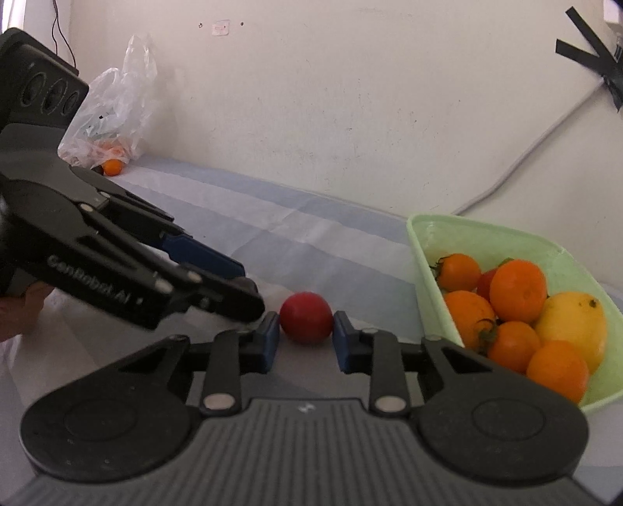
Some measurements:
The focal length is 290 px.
Please report the distance between the lens and the surface at (x=147, y=118). (in centimetres) Round it. Use a full sentence. The distance from the camera to the surface at (x=147, y=118) is 39 centimetres.
Please report the distance between the lens and the surface at (x=342, y=229). (in centimetres) Round it. Use a full sentence. The distance from the camera to the surface at (x=342, y=229) is 28 centimetres.
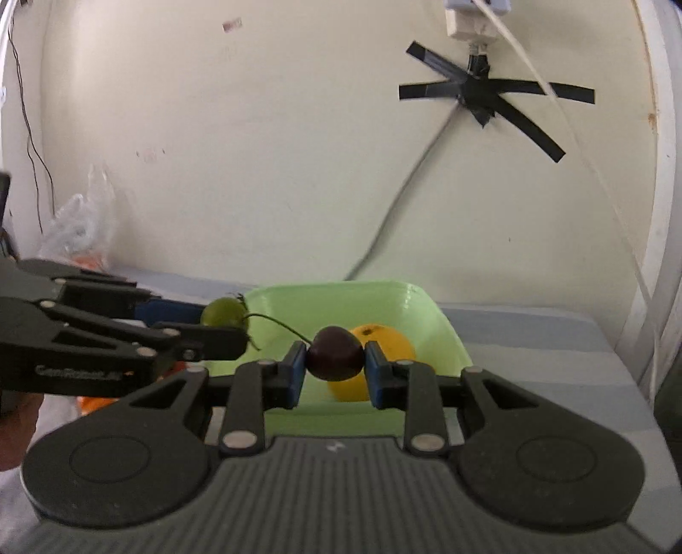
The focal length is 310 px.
Please report the distance between the lens and the surface at (x=482, y=321). (in centimetres) Round it. Use a full sentence. The distance from the camera to the surface at (x=482, y=321) is 32 centimetres.
Please report the distance between the lens and the surface at (x=270, y=220). (in centimetres) Round it. Use a full sentence. The distance from the camera to the surface at (x=270, y=220) is 42 centimetres.
